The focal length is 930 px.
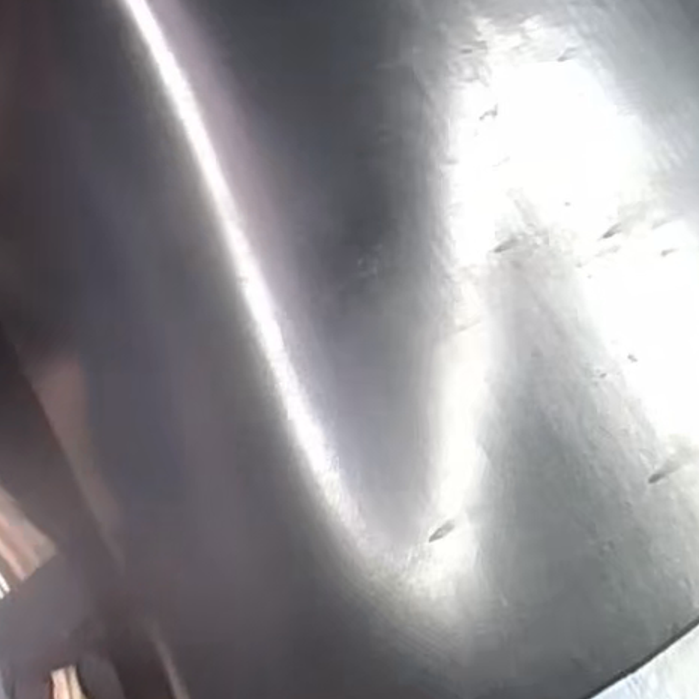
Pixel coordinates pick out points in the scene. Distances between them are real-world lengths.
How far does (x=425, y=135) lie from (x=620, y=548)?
0.188 m

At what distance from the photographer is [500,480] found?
0.366 metres

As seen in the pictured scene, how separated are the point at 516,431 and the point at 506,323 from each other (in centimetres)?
4.4

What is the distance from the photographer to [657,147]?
1.283 feet

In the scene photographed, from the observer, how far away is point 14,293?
1.497 feet

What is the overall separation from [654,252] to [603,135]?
0.059 meters

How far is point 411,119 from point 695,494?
0.196 m

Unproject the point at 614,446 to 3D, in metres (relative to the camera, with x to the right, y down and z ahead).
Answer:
(0.105, 0.037, 0.364)

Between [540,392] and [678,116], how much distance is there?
14.2 cm

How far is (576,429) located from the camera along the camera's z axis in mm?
367

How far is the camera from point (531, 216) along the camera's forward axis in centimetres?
39.0

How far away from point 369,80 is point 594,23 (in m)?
0.111

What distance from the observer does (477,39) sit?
0.415m

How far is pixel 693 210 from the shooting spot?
0.382 meters

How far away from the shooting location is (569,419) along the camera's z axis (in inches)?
14.50

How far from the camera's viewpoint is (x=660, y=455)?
14.20 inches

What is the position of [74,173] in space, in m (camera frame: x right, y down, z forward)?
(-0.119, -0.080, 0.418)

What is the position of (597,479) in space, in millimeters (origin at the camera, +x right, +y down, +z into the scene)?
(98, 49, 362)
